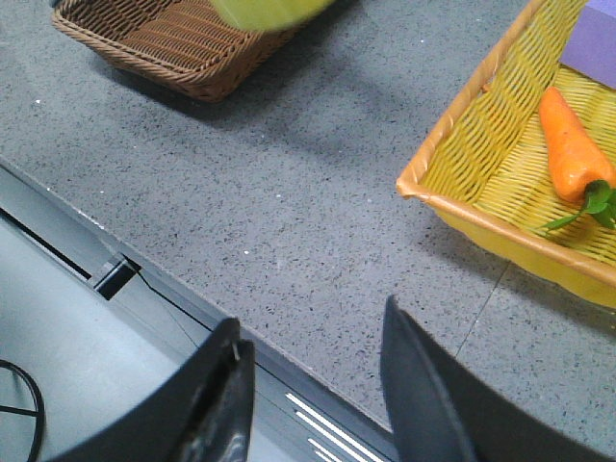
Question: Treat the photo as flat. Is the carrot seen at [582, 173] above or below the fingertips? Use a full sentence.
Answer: In the photo, the carrot seen at [582, 173] is above the fingertips.

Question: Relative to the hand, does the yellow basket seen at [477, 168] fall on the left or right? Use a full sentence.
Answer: The yellow basket seen at [477, 168] lies to the gripper's right.

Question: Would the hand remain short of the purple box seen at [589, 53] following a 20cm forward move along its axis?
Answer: Yes.

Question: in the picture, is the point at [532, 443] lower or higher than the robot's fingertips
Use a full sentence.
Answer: In the picture, the point at [532, 443] appears lower than the robot's fingertips.

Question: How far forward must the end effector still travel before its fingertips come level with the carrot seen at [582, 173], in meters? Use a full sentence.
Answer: Looking down the gripper's axis, the fingertips are behind the carrot seen at [582, 173] by 0.227m.

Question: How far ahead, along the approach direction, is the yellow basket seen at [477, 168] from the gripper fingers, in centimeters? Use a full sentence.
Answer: Along the gripper's pointing direction, the yellow basket seen at [477, 168] lies ahead of the fingertips by 26.4cm.

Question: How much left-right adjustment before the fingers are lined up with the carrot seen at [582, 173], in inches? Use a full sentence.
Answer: For the fingers to line up with the carrot seen at [582, 173], the hand should shift 7.4in right.

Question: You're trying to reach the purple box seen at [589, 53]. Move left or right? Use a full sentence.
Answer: With respect to the fingers, the purple box seen at [589, 53] is located on the right.

